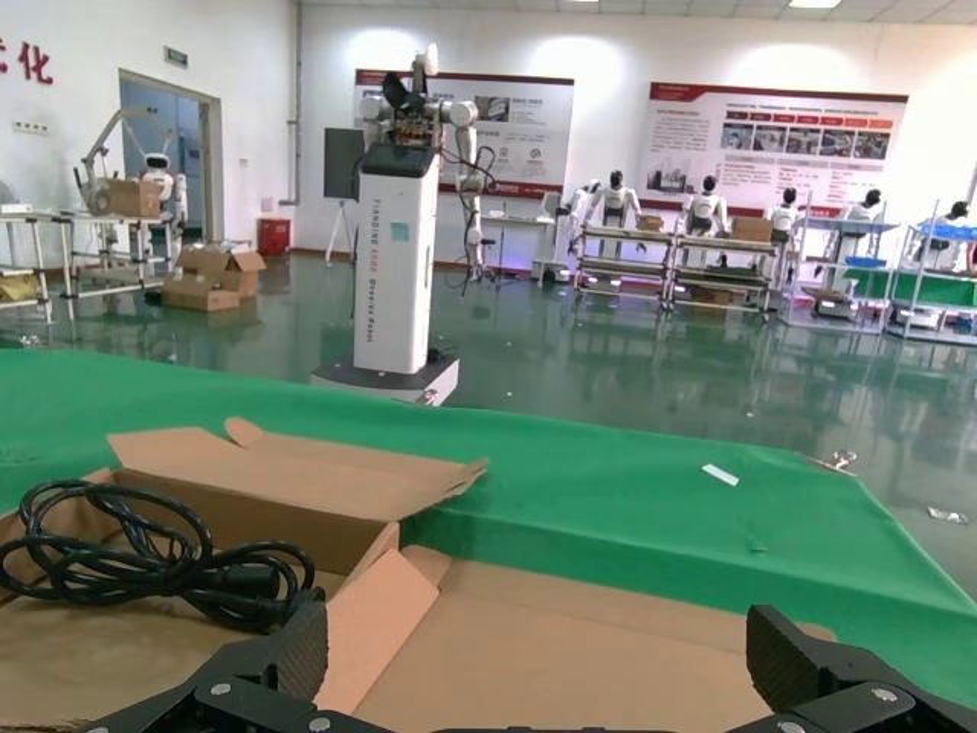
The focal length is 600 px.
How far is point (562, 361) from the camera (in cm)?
402.1
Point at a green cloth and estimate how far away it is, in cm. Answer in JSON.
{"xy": [585, 503], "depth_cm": 58.7}
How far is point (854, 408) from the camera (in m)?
3.51
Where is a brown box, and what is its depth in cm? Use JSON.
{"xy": [133, 199], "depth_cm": 468.6}
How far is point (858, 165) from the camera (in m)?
5.86
